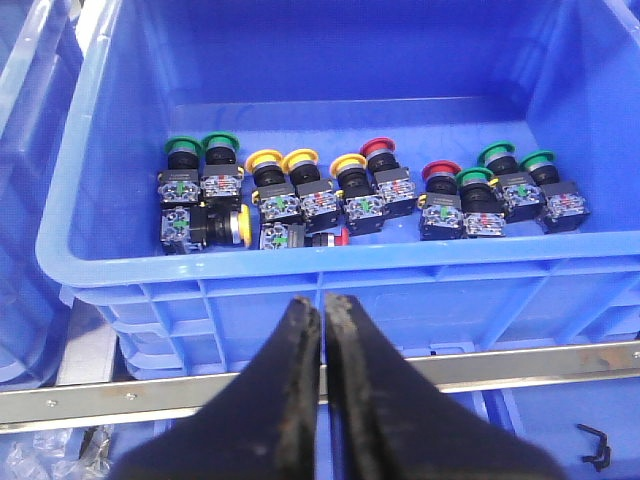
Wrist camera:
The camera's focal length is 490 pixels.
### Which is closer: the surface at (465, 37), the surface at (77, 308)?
The surface at (77, 308).

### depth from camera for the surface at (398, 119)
556 millimetres.

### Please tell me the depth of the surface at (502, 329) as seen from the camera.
354 millimetres.

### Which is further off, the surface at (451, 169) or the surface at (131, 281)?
The surface at (451, 169).

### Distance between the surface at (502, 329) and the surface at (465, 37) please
315 millimetres.

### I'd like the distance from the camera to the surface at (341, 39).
503 millimetres.

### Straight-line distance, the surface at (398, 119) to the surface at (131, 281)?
389 millimetres.

